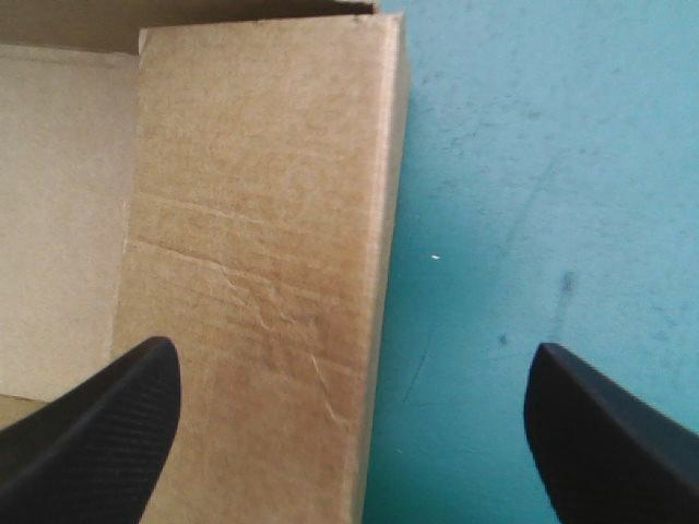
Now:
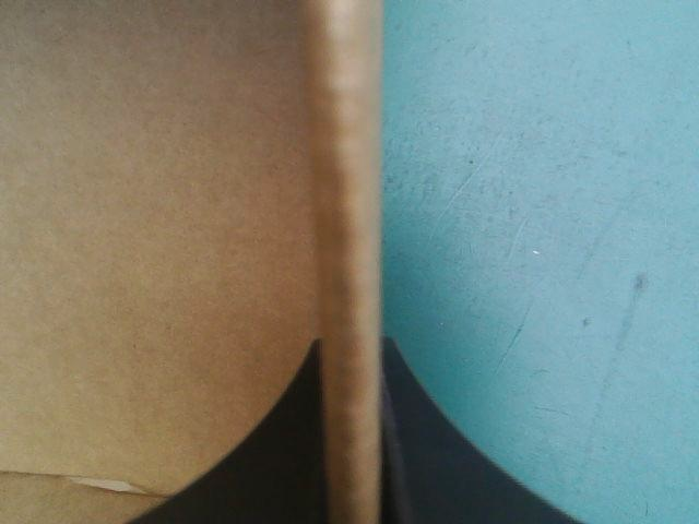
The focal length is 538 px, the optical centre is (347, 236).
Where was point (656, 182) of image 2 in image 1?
[581, 150]
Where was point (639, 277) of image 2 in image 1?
[566, 277]
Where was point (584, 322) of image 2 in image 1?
[502, 340]
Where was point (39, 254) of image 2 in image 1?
out of view
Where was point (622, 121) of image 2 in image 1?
[532, 69]
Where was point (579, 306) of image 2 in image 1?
[494, 320]
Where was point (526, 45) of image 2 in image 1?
out of view
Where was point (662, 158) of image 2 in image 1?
[587, 116]
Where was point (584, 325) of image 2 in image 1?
[502, 344]
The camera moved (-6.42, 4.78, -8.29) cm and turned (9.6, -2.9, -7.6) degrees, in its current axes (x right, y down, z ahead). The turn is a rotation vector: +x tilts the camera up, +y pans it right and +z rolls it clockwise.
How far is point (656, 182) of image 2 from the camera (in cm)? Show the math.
In image 1: (581, 150)
Lens distortion: small
With the camera's turn undone = (581, 150) rotated by (-9.6, 2.9, 7.6) degrees = (616, 274)
Disparity in y = 274 - 182 = 92 px
Pixels from centre = 274 - 236 = 38 px
Depth = (focal length * move down - pixels from centre * move ahead) / disparity = (538 * 4.78 - 38 * (-8.29)) / 92 = (2571.64 - (-315.02)) / 92 = 2886.66 / 92 = 31.4 cm
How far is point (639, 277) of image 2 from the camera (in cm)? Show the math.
In image 1: (566, 277)
Lens distortion: small
With the camera's turn undone = (566, 277) rotated by (-9.6, 2.9, 7.6) degrees = (592, 404)
Disparity in y = 404 - 277 = 127 px
Pixels from centre = 404 - 236 = 168 px
Depth = (focal length * move down - pixels from centre * move ahead) / disparity = (538 * 4.78 - 168 * (-8.29)) / 127 = (2571.64 - (-1392.72)) / 127 = 3964.36 / 127 = 31.2 cm
